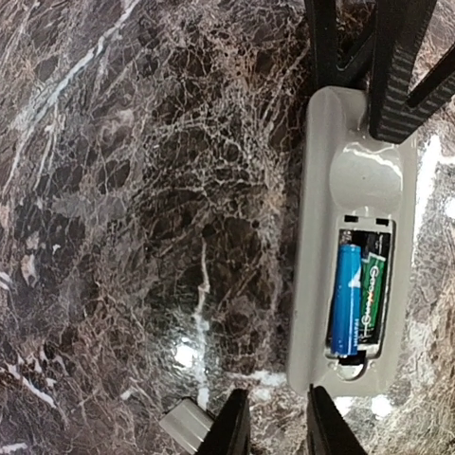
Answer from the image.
[request] How far forward, along the gripper's axis, is the blue battery from the tips of the jaws in centimeters? Leave out the unit.
[reply] 3.4
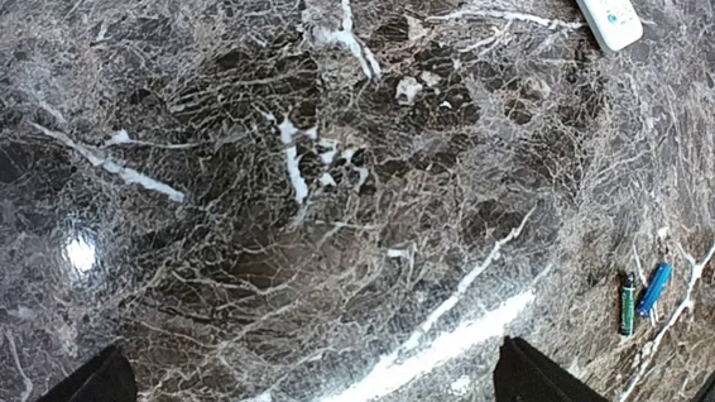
[request] How far forward, along the gripper's axis, is the green battery at pixel (627, 293) from the tips of the jaws in centimeters? Leave out the unit.
[reply] 9.5
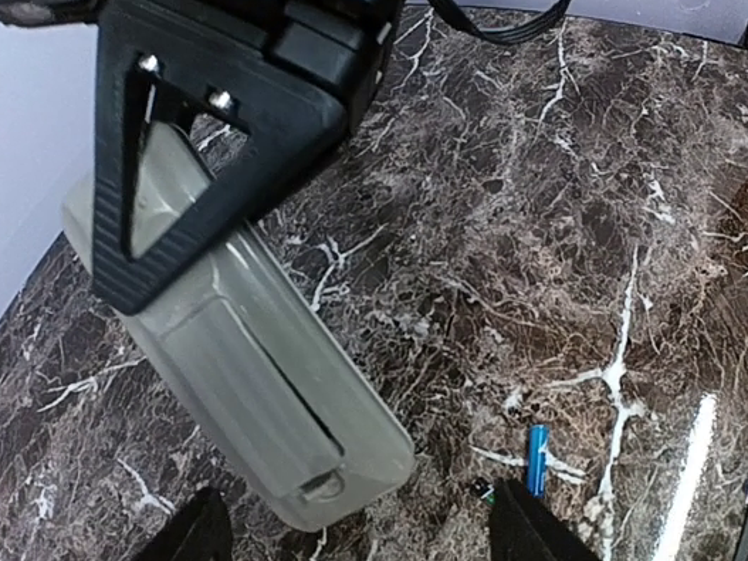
[request] How far forward, along the gripper's axis, is the blue battery from the tips of the jaws in centimeters? Leave out the unit.
[reply] 12.9
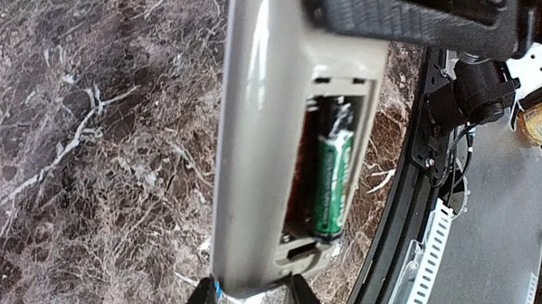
[request] How far forward, along the gripper's axis, is the battery at pixel (336, 134) from the tips of the jaws in centimeters? Leave out the unit.
[reply] 1.1
